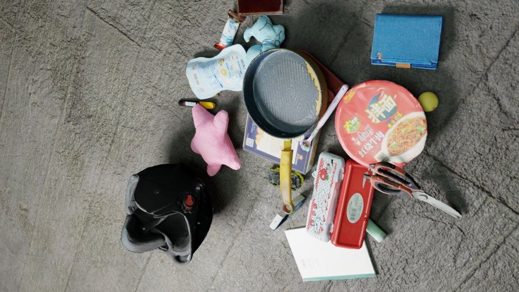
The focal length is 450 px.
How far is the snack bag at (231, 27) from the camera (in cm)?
108.3
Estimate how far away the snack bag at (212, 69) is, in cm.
111.1
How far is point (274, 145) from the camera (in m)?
1.044
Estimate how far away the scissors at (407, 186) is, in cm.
94.4
